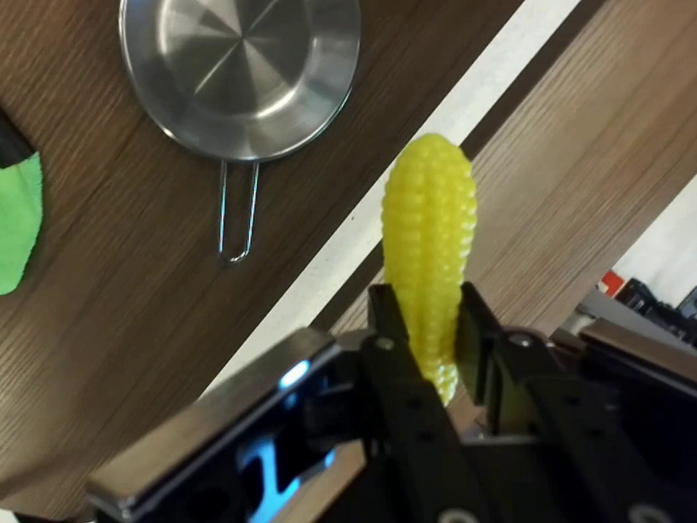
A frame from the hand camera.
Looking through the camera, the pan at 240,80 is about 320 mm away.
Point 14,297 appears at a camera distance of 323 mm.
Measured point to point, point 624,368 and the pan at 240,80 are 272 mm apart.
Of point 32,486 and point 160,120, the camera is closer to point 160,120.
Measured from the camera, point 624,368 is 117 mm away.
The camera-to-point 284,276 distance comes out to 396 mm.
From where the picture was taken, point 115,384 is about 380 mm away.
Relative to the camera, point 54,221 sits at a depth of 315 mm.
